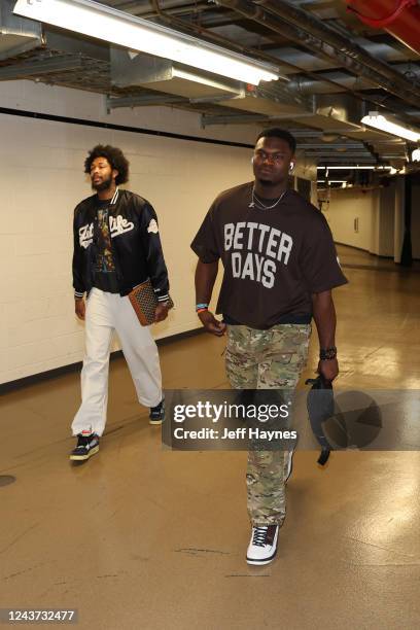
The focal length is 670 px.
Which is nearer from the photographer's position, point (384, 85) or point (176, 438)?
point (176, 438)

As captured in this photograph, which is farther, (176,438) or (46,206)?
(46,206)

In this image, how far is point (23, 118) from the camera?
4820 mm

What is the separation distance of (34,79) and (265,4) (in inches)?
99.3

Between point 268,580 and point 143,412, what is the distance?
2084 millimetres

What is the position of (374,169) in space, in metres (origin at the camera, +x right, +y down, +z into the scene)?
(3.11, -2.76, 12.72)

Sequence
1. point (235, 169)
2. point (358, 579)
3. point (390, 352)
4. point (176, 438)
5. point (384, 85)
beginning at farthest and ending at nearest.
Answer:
point (235, 169) → point (390, 352) → point (384, 85) → point (176, 438) → point (358, 579)

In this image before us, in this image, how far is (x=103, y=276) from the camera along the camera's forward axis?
358cm

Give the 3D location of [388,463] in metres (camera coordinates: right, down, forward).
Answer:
(0.93, 0.78, 3.51)

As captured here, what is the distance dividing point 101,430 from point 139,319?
2.06 ft

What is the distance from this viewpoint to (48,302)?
204 inches

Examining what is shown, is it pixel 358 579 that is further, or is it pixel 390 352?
pixel 390 352

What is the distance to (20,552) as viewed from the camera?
8.54 ft

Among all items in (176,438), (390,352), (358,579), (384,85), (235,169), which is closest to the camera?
(358,579)

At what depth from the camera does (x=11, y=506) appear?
2996mm

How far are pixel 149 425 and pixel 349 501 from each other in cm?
146

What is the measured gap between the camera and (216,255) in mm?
2789

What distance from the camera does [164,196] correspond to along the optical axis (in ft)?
21.3

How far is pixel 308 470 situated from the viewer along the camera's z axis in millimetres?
3438

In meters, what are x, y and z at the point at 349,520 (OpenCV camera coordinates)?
(0.59, 0.88, 2.87)

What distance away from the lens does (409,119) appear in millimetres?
6656

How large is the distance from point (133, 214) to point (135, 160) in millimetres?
2558

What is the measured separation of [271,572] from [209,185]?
5.34 m
